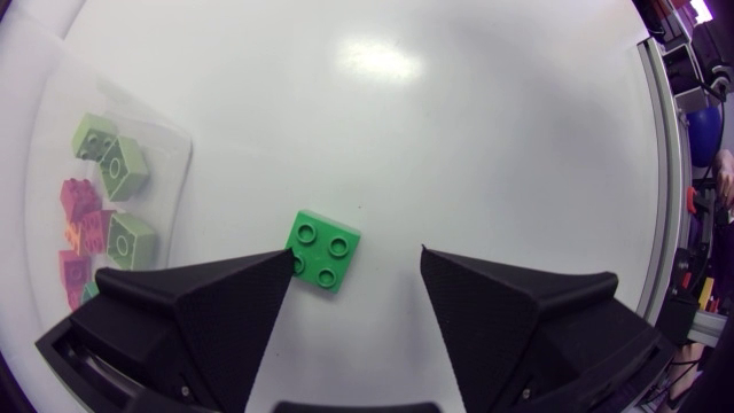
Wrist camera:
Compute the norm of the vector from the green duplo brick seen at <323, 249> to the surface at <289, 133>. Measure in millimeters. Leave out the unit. 67
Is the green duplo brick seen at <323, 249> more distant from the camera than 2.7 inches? yes
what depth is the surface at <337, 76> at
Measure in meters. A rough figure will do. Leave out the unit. 0.14
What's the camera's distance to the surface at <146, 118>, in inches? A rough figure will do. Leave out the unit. 6
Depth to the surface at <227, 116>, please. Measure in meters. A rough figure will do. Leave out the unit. 0.14
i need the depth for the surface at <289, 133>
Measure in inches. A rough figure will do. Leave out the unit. 6
